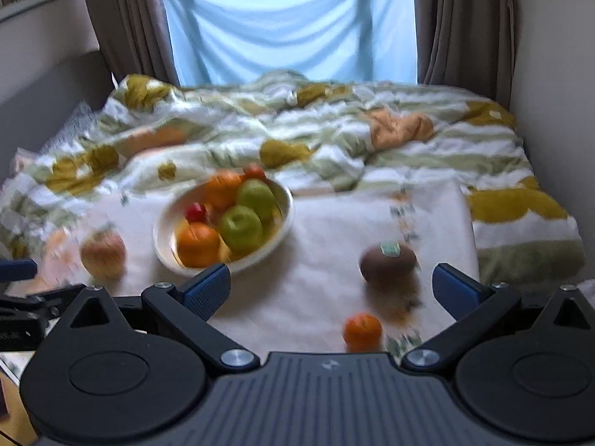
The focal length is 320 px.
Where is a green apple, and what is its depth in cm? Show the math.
Pixel: (240, 227)
Endpoints: (222, 239), (260, 220)
Size in the image = sqrt((260 - 222)^2 + (239 - 220)^2) = 42 px
Physical size ≈ 5.1 cm
Distance from the camera = focal length * physical size / size in the image = 320 * 5.1 / 42 = 38.9 cm
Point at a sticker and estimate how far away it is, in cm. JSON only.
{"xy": [389, 249], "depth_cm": 32.3}
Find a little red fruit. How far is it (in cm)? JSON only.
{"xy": [196, 214], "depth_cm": 41.3}
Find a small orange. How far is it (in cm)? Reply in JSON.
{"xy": [363, 327], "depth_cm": 26.7}
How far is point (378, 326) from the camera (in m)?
0.270
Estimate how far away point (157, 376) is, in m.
0.045
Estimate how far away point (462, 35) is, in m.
1.178
